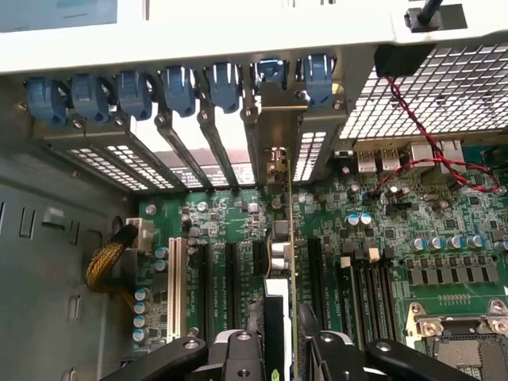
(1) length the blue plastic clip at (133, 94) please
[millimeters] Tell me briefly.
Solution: Probably 21 millimetres.
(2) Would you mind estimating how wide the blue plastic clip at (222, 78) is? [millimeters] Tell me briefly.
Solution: Looks like 12 millimetres.
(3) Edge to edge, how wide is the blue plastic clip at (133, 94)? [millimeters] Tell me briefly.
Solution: 13 millimetres
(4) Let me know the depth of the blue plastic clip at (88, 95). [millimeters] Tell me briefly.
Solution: Roughly 134 millimetres from the viewpoint.
